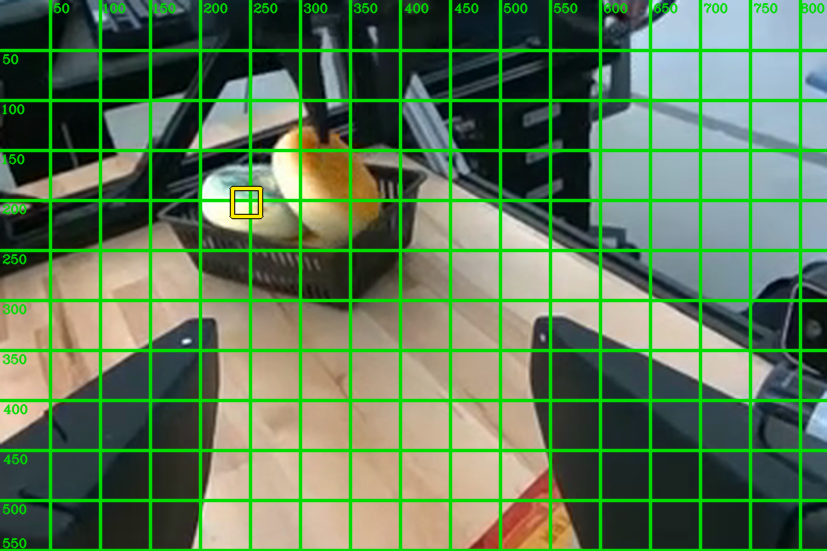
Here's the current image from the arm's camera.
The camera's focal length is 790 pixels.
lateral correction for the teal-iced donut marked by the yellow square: left
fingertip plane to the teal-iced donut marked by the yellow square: 37 centimetres
